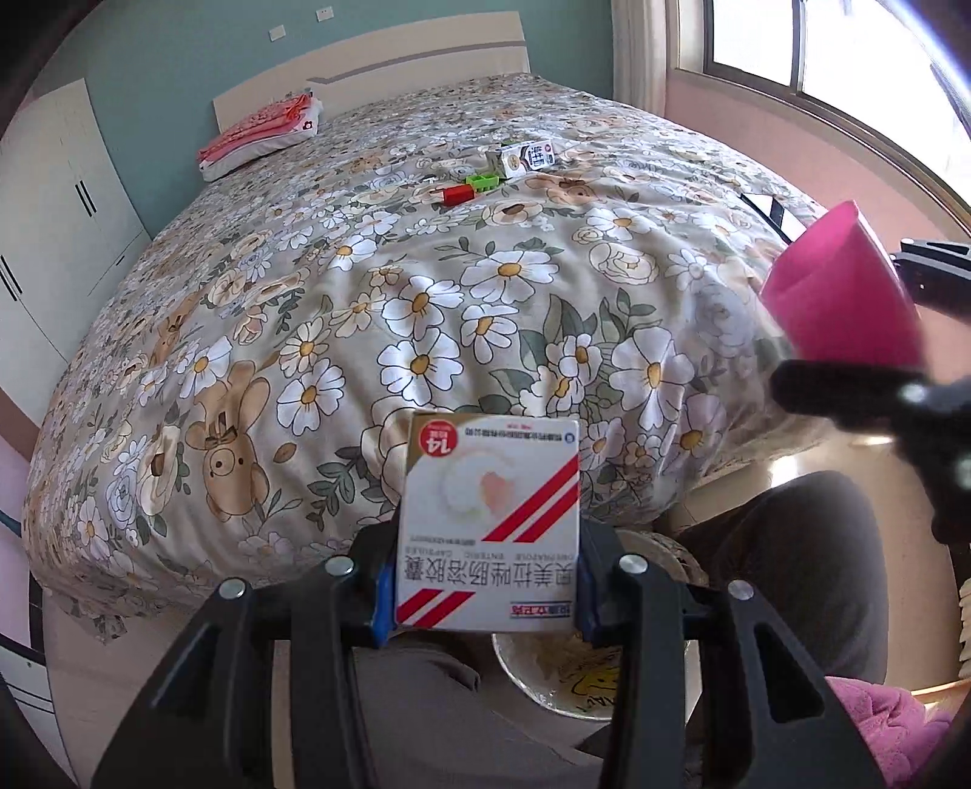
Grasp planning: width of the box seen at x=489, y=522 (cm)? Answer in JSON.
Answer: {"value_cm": 4.3}
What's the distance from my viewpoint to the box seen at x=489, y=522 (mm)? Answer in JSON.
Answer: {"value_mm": 83}
